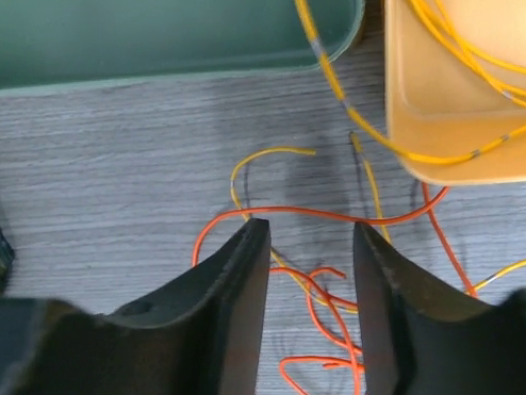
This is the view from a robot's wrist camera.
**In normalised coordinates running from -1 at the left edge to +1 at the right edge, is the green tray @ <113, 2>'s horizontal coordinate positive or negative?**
Negative.

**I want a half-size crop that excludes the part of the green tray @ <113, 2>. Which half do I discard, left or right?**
Left.

